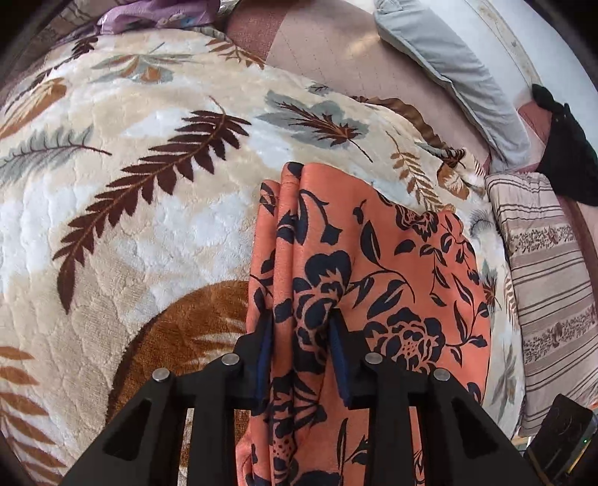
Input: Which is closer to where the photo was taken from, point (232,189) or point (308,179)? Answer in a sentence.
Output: Measured from the camera, the closer of point (232,189) and point (308,179) is point (308,179).
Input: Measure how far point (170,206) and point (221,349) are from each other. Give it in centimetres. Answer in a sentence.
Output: Point (221,349) lies at a distance from point (170,206) of about 9.7 cm.
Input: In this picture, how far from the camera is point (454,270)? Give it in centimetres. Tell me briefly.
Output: The depth at point (454,270) is 18.1 cm.
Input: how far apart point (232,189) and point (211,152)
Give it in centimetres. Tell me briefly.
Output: As the crow flies, point (232,189) to point (211,152) is 4.2 cm.
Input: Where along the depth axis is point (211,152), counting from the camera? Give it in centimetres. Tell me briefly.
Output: Point (211,152) sits 16.4 cm from the camera.
